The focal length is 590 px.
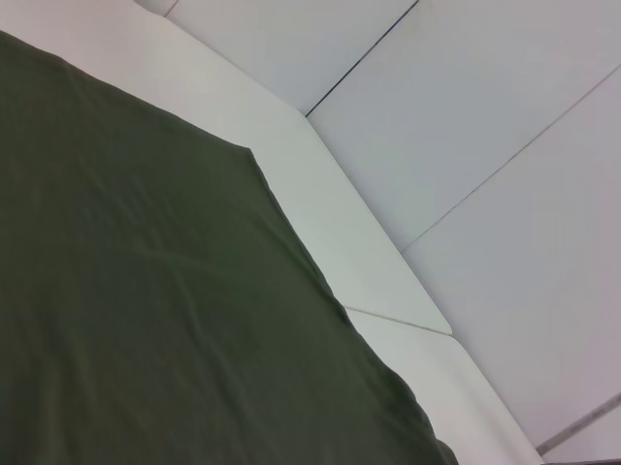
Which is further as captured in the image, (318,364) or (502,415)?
(502,415)

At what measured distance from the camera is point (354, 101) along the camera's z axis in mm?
1208

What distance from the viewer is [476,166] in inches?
40.22

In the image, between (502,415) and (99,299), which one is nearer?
(99,299)

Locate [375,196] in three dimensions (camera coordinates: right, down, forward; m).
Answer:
(0.136, -0.078, 1.131)

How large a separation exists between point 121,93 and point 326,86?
0.674 metres

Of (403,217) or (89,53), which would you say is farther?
(403,217)

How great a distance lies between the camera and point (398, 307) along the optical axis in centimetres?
83.6

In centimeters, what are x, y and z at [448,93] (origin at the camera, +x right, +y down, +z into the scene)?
(26.4, -26.2, 108.5)

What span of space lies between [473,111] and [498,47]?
0.392 ft

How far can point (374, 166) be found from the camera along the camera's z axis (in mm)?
1148

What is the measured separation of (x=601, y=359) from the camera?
0.842 m

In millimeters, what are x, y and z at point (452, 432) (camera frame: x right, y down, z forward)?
(167, 221, 669)

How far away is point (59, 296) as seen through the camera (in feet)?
1.164

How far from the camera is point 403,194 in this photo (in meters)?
1.097

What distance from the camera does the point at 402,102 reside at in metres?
1.141

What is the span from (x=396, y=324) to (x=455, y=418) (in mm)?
139

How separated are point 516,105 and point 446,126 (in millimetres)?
124

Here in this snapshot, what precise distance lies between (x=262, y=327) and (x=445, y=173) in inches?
25.56

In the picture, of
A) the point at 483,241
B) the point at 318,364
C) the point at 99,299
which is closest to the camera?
the point at 99,299

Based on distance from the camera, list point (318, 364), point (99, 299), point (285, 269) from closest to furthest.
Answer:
point (99, 299) < point (318, 364) < point (285, 269)

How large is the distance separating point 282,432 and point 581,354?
0.600 metres

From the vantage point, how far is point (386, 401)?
570 mm
